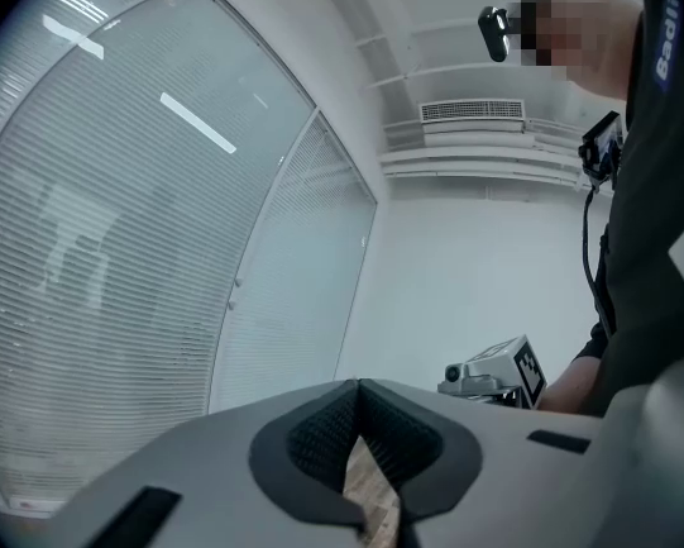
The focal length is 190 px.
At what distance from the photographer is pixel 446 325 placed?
151.0 centimetres

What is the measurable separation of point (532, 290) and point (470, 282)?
61.0 centimetres

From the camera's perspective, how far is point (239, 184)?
0.817 meters

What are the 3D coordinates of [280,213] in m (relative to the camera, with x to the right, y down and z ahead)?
(-0.345, -0.338, 1.028)

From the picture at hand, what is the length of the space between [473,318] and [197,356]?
1938 mm

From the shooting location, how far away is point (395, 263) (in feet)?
6.201

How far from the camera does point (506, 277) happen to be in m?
1.393

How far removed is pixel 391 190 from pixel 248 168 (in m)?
1.782

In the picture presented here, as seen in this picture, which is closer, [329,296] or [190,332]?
[190,332]

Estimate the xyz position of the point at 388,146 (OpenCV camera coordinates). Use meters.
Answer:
(0.558, -1.619, 2.131)

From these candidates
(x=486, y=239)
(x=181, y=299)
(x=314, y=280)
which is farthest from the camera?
(x=486, y=239)

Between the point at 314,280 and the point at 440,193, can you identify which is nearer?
the point at 314,280

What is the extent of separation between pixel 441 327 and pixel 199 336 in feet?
5.691

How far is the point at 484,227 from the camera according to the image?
1.609m

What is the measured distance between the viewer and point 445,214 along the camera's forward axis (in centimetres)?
182.5

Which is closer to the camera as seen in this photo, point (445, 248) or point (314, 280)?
point (314, 280)

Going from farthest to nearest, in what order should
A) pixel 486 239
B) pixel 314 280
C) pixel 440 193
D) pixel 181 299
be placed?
1. pixel 440 193
2. pixel 486 239
3. pixel 314 280
4. pixel 181 299

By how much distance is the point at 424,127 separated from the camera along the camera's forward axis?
5.746 ft

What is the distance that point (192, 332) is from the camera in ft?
2.255

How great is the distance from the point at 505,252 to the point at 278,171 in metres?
1.985

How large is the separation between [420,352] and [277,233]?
4.921 feet

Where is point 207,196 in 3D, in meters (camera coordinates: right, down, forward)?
(-0.569, -0.331, 0.707)

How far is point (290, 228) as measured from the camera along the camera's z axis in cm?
110.3
